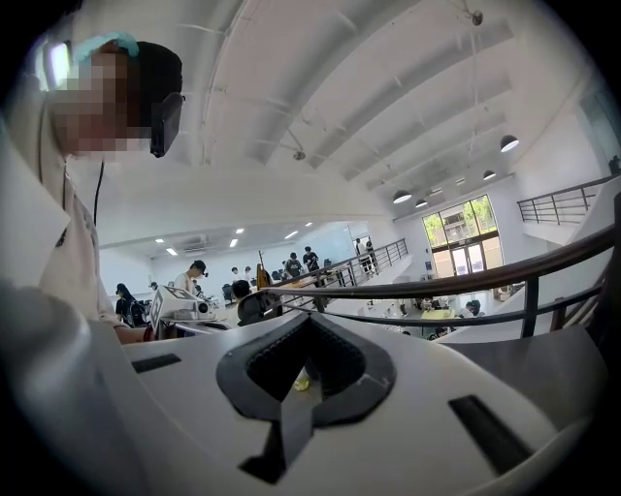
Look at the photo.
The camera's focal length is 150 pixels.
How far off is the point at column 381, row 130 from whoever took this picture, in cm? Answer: 267.7 cm
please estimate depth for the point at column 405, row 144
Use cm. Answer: 289.2 cm
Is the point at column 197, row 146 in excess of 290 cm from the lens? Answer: no
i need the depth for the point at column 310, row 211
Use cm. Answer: 336.4 cm
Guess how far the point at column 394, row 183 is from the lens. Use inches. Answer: 188.8 in
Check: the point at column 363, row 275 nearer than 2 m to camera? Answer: no
